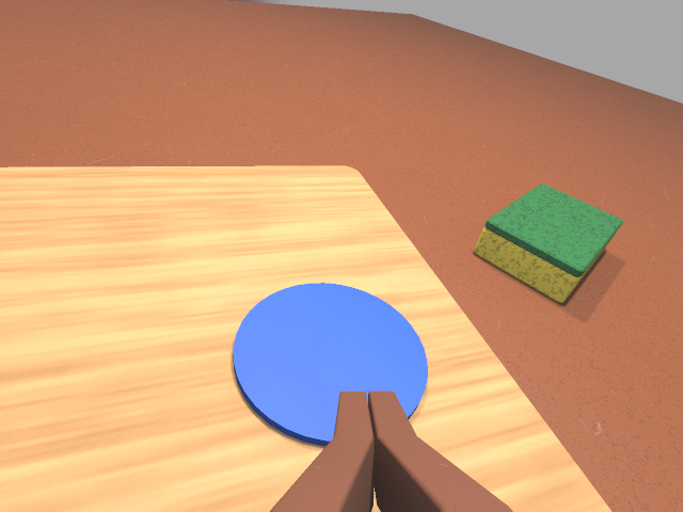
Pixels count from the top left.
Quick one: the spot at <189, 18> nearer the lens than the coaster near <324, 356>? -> nope
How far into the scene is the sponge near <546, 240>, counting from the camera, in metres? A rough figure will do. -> roughly 0.25 metres
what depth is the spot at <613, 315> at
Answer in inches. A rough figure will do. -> roughly 10 inches
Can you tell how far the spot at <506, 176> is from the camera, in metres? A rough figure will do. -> roughly 0.38 metres
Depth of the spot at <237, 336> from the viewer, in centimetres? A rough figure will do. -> roughly 18 centimetres
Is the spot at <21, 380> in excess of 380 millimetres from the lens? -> nope
